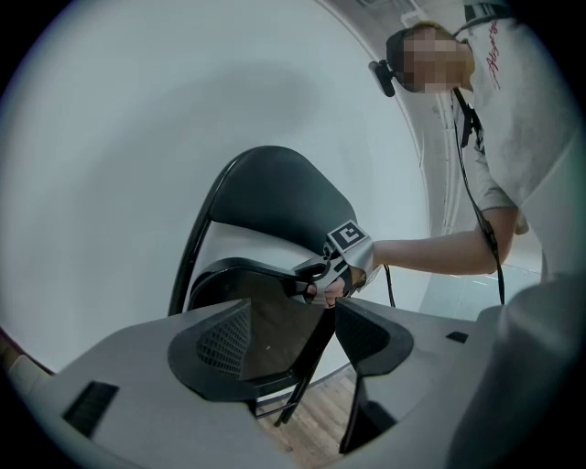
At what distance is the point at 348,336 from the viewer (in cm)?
6.9

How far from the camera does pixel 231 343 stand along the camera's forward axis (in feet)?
0.201

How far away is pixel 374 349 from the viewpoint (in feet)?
0.152

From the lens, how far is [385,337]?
0.042m

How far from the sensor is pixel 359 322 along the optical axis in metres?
0.059

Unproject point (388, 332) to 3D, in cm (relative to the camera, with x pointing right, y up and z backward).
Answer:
(3.7, -3.8, -4.0)

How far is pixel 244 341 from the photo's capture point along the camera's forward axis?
0.075 meters

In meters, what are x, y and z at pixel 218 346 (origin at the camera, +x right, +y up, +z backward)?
(-0.036, -0.054, -0.050)

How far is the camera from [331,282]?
19.8cm

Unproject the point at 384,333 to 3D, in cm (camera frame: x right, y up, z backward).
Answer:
(3.7, -4.1, -4.3)

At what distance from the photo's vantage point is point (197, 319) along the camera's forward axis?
0.162 feet

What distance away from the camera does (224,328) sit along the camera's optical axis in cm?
5.7
